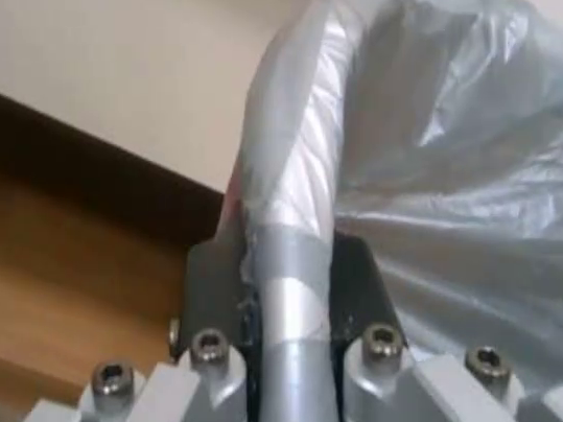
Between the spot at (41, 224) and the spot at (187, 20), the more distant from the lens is the spot at (41, 224).
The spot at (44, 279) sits 21 inches from the camera.
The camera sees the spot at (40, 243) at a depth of 22 inches.
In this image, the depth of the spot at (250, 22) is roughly 14 inches.
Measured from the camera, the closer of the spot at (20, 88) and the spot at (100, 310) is the spot at (20, 88).
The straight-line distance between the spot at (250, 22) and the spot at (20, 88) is 7 inches.
